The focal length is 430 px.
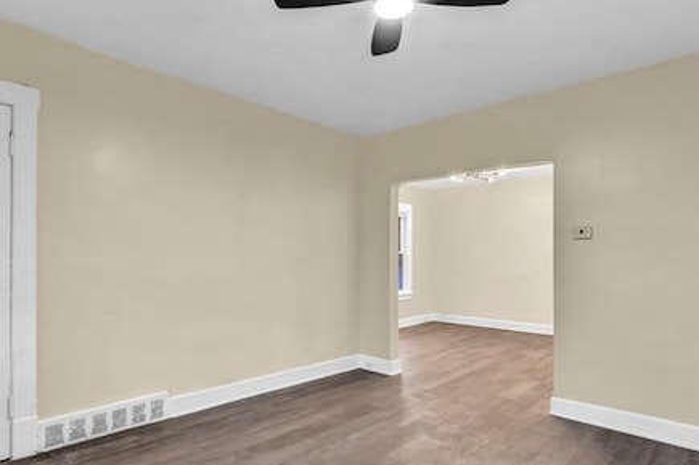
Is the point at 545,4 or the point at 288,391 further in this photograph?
the point at 288,391

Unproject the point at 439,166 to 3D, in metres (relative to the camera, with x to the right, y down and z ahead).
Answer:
(0.89, -0.64, 4.38)

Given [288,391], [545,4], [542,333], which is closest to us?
[545,4]

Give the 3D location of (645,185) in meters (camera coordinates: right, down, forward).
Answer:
(2.15, -0.32, 3.24)

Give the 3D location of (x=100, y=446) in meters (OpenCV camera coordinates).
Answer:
(-1.70, 1.46, 2.72)

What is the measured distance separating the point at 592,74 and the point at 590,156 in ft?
1.99

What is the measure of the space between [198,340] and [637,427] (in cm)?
345

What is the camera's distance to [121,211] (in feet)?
10.1

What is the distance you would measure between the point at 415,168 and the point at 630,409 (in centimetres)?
283

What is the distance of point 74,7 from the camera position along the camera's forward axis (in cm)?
251

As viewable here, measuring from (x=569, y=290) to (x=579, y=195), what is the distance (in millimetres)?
769

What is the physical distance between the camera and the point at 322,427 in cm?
314

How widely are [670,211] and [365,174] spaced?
9.57 ft

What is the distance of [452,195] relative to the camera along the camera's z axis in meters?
8.44

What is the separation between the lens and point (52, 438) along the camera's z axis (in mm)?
2638

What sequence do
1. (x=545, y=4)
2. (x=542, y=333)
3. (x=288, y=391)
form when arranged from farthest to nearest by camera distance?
(x=542, y=333), (x=288, y=391), (x=545, y=4)

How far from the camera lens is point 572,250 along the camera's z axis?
11.6 ft

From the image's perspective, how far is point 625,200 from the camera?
3.32m

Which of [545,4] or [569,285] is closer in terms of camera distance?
[545,4]

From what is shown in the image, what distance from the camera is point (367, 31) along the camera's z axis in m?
2.77

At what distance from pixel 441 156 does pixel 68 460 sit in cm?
393

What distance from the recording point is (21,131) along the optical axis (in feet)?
8.74

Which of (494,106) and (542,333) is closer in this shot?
(494,106)
